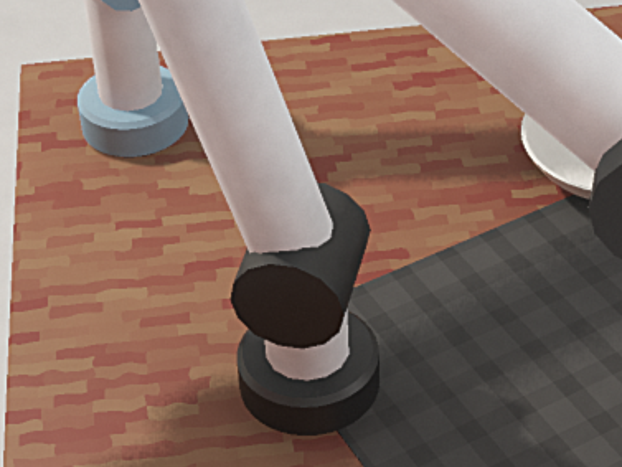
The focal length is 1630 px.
**Question:** How far is pixel (337, 9) from where the picture was taken?
**Answer:** The distance between the lens and pixel (337, 9) is 283 centimeters.

**Question:** Is pixel (282, 421) more remote from the camera than pixel (449, 131)? True or false?
**Answer:** False.

**Question:** How far from the camera would you say pixel (210, 248) is?
**Answer:** Seen from the camera, pixel (210, 248) lies at a depth of 118 centimeters.

**Question:** Next, the distance between pixel (291, 385) and pixel (109, 104).
**Answer:** Straight-line distance, pixel (291, 385) to pixel (109, 104): 33 centimeters.

**Question:** What's nearer the camera in this picture, pixel (291, 385) or pixel (109, 104)?
**Answer:** The nearer to the camera, of pixel (291, 385) and pixel (109, 104), is pixel (291, 385).

**Question:** distance from camera to pixel (537, 50)?
**Answer:** By my estimate, pixel (537, 50) is 73 centimeters from the camera.

**Question:** Please give distance of pixel (537, 50) from pixel (282, 421).
**Answer:** Straight-line distance, pixel (537, 50) to pixel (282, 421): 39 centimeters.

